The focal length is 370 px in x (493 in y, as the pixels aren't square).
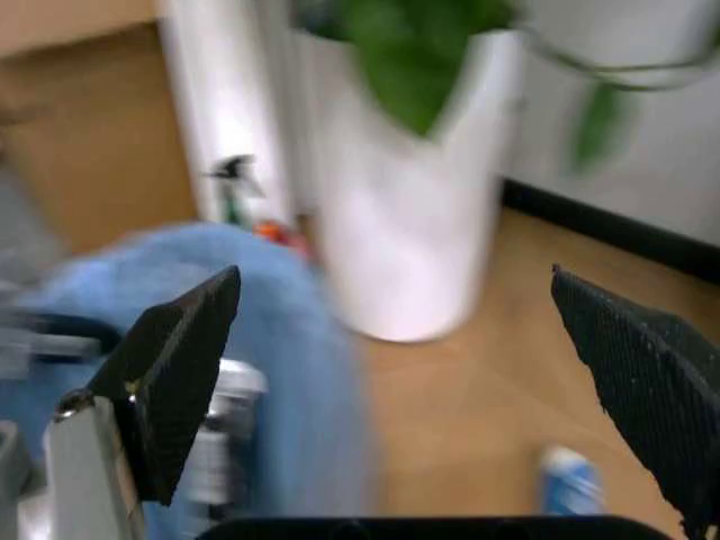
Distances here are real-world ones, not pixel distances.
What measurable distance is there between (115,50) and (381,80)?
68.1cm

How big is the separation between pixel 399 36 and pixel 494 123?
24.9 cm

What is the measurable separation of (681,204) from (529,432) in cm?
53.6

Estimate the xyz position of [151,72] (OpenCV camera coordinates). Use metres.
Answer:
(-0.471, -0.342, 0.819)

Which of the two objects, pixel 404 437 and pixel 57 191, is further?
pixel 57 191

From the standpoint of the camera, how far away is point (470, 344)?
698 millimetres

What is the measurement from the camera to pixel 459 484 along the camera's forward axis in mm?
537

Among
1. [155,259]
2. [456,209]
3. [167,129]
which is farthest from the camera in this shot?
[167,129]

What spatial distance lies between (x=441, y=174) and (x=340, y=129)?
16.0 centimetres

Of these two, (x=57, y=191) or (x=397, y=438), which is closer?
(x=397, y=438)

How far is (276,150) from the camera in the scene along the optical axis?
82.3 centimetres

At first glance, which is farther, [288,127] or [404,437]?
[288,127]

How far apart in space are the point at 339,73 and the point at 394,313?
0.34 m

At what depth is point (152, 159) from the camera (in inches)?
34.56

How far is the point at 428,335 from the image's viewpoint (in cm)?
71.2

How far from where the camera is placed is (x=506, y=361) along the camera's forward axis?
668 millimetres

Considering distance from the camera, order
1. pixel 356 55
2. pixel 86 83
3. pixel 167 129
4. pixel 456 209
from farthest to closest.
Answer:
1. pixel 167 129
2. pixel 86 83
3. pixel 456 209
4. pixel 356 55

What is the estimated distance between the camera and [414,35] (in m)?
0.36

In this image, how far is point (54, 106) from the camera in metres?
0.71

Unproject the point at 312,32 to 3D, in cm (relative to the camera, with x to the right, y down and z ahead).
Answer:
(-6.2, -25.6, 51.1)

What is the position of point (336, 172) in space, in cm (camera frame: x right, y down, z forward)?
(-3.1, -11.9, 58.0)

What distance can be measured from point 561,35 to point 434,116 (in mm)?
590

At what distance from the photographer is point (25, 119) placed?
685mm
